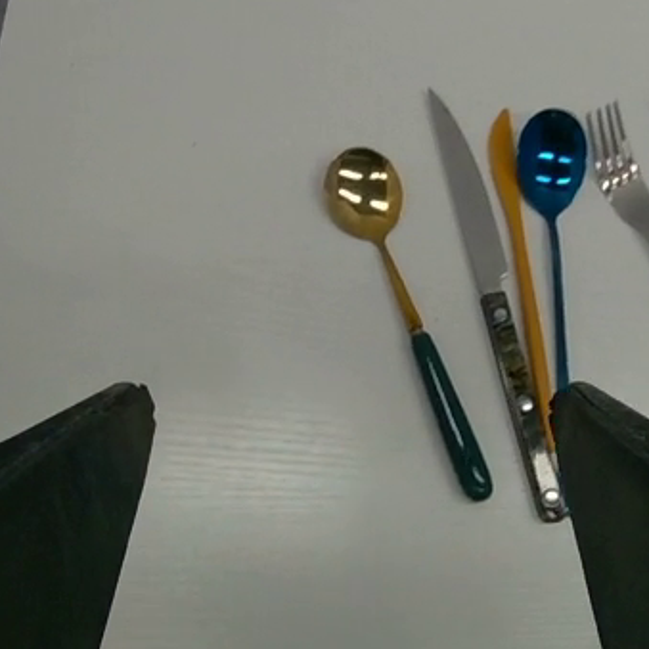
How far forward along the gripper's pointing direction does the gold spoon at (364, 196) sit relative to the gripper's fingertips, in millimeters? Approx. 197 mm.
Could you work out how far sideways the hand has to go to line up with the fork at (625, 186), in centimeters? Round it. 14 cm right to line up with the fork at (625, 186).
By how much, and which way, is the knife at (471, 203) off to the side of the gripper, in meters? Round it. 0.05 m right, more or less.
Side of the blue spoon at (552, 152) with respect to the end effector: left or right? Right, as far as I can tell.
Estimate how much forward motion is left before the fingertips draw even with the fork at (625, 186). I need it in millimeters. Estimated 231 mm.
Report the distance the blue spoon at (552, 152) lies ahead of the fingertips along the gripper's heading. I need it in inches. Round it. Roughly 9 in.
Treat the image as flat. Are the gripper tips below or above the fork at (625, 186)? The gripper tips appear below the fork at (625, 186) in the image.
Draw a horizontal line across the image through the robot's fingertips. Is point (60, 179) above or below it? Point (60, 179) appears above the robot's fingertips in the image.
